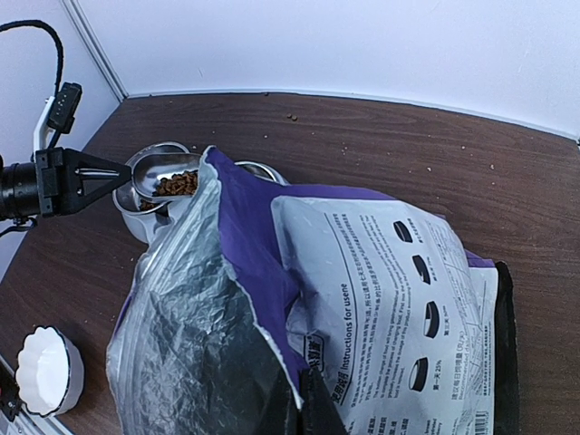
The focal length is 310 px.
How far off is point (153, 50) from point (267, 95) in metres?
0.322

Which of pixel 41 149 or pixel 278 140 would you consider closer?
pixel 41 149

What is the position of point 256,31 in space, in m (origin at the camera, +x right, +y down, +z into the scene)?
(-0.073, -0.360, 0.524)

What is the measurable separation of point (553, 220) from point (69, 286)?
784mm

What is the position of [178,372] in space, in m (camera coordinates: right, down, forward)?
(-0.063, 0.086, 0.145)

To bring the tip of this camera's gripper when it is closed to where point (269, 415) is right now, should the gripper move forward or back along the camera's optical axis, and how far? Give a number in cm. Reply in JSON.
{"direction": "back", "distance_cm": 2.9}

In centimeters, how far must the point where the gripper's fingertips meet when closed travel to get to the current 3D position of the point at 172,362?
9.1

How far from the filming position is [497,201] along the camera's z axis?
1.259 feet

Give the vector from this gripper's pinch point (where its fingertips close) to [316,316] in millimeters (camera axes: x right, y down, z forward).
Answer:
(9, -5, 52)

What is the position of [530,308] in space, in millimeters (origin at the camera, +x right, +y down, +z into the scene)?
(294, 116, 292)

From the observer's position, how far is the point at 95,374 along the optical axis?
32.8cm

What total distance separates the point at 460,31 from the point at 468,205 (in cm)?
29.8

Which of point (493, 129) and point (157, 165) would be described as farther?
point (493, 129)

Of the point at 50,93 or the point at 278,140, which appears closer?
the point at 278,140

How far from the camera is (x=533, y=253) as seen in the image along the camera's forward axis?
0.330m

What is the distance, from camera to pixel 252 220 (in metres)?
0.139

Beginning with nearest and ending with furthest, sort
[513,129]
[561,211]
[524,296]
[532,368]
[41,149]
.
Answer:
[41,149] < [532,368] < [524,296] < [561,211] < [513,129]

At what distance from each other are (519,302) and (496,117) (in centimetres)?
38.0

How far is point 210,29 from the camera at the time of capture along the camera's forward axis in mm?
543

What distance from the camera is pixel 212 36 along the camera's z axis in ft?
1.828

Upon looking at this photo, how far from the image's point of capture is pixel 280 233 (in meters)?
0.157

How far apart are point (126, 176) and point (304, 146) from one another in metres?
0.292

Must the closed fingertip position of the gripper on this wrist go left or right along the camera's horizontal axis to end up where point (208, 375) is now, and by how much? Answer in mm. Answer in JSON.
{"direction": "left", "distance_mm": 49}

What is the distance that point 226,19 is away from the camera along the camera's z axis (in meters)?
0.516

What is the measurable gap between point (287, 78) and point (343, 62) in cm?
12.5

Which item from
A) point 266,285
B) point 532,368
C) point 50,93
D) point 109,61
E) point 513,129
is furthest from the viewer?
point 109,61

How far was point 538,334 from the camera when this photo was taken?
27.2cm
